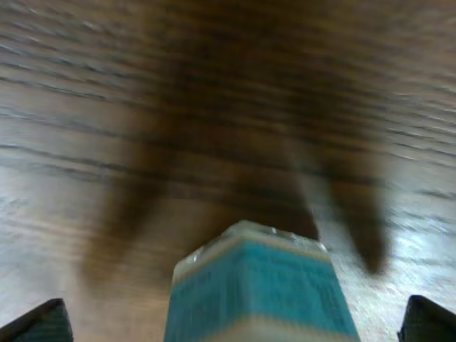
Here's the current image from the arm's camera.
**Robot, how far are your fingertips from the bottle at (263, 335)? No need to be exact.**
0.03 m.

